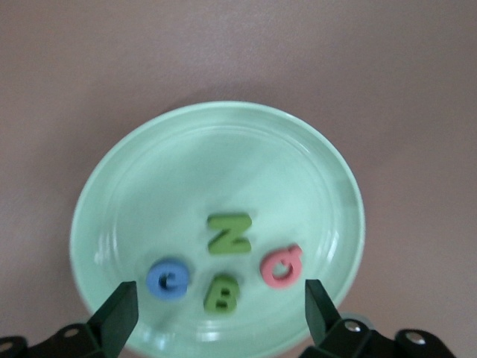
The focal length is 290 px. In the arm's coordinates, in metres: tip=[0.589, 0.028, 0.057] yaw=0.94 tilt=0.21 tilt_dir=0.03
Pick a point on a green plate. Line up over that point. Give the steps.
Green plate: at (204, 159)
Spot straight below the gripper: (215, 241)
Gap right in the picture ~ -0.005 m
Gap up in the picture ~ 0.062 m
Picture right, in the arm's axes = (cos(yaw), sin(yaw)) = (cos(0.94), sin(0.94)) = (0.590, 0.808)
Picture up, in the arm's axes = (-sin(yaw), cos(yaw)) = (-0.808, 0.590)
Move = gap right * picture right + gap up * picture up = -0.005 * (0.590, 0.808) + 0.062 * (-0.808, 0.590) = (-0.053, 0.033) m
Target = tip + move = (0.589, 0.028) + (-0.053, 0.033) = (0.536, 0.061) m
Length of the move = sqrt((-0.053)**2 + 0.033**2) = 0.062 m
Lined up before the move (within 0.02 m)? 0.062 >= 0.02, so no
